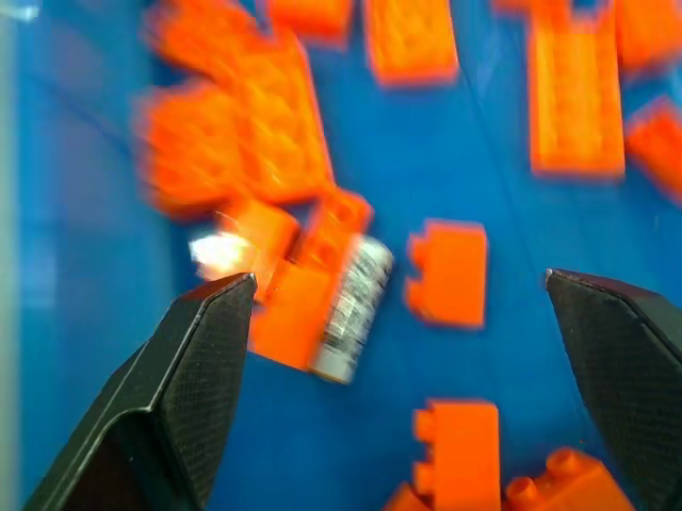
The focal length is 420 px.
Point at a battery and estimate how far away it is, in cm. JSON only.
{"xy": [370, 261], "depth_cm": 13.5}
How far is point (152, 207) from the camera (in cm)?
13.3
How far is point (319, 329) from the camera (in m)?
0.128
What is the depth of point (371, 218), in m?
0.151
